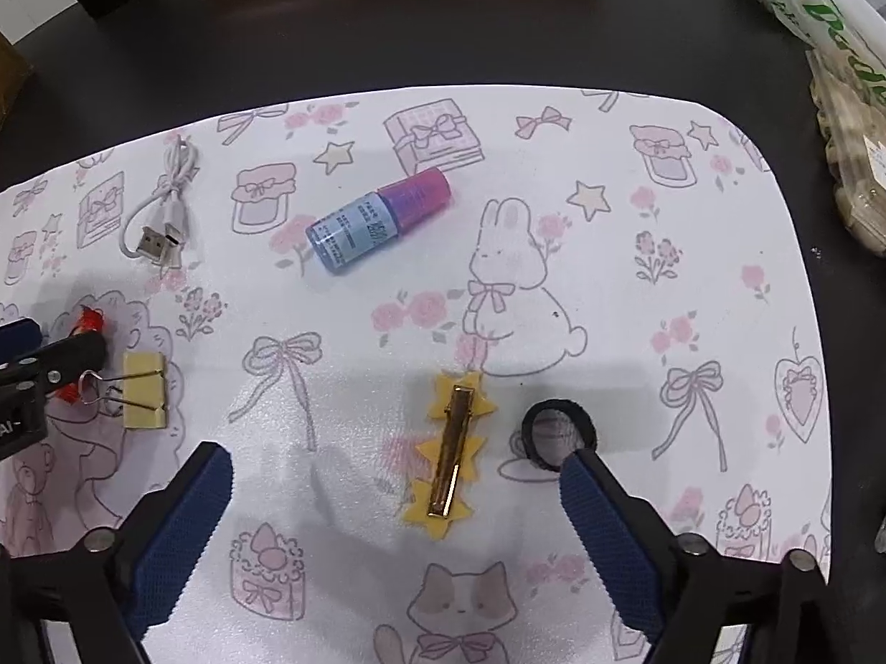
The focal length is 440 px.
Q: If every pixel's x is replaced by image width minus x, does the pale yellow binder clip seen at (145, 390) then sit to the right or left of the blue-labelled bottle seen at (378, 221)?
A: Right
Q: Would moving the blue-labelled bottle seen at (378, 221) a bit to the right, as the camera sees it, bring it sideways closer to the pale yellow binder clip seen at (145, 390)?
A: No
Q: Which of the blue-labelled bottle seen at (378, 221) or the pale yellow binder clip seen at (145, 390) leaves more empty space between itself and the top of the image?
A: The pale yellow binder clip
